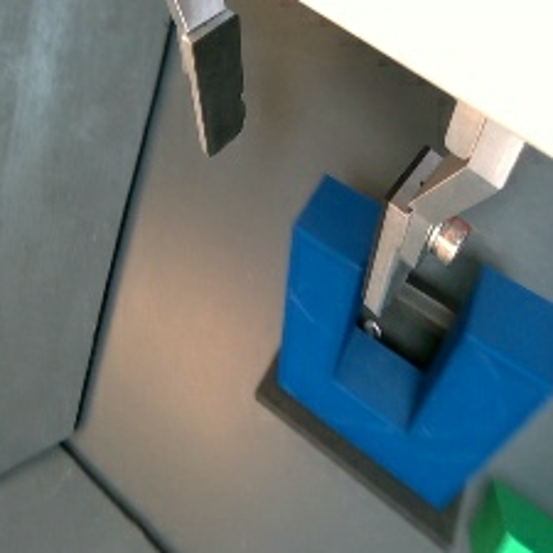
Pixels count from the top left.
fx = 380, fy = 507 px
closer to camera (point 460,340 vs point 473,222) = point 460,340
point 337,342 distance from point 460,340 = 5.3 centimeters
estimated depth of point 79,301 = 29.8 centimeters
